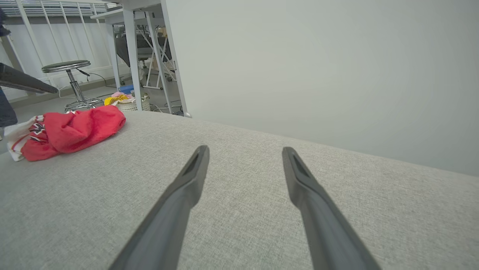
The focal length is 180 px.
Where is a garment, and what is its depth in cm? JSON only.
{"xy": [57, 133], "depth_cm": 28.2}
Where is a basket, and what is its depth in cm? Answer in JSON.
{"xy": [130, 105], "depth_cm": 136.2}
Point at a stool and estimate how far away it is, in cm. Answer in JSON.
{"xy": [84, 102], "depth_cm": 156.9}
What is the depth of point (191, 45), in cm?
63.9
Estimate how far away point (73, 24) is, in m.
2.300
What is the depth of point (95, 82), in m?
2.596
